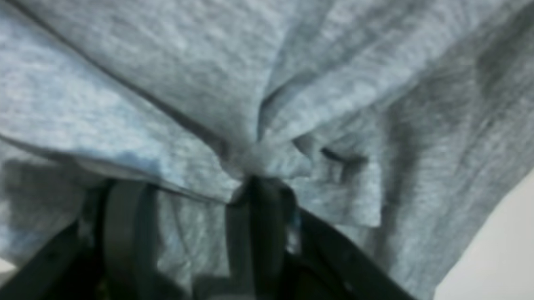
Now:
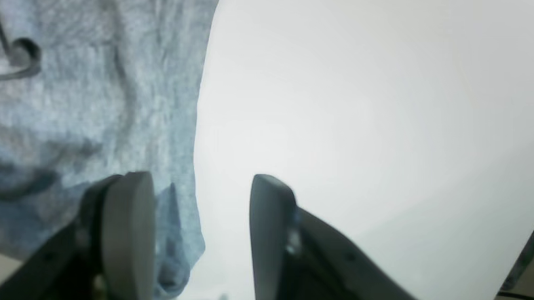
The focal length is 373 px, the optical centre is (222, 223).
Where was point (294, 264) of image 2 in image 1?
on the gripper
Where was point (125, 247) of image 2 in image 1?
on the gripper
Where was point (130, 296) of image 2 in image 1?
on the gripper
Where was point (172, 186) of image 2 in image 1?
out of view
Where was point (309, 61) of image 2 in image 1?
out of view
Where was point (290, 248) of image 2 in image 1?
on the gripper
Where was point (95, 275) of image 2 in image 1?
on the gripper
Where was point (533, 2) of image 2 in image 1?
out of view
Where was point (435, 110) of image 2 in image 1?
out of view
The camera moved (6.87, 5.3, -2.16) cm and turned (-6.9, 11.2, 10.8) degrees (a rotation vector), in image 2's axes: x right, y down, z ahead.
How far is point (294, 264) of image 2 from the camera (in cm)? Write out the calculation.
Same point in image 1: it moves with the camera, so can't triangulate
Depth by eye ≈ 8.2 cm
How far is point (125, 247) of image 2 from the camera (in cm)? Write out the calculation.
Same point in image 1: it moves with the camera, so can't triangulate
Depth by eye ≈ 8.3 cm
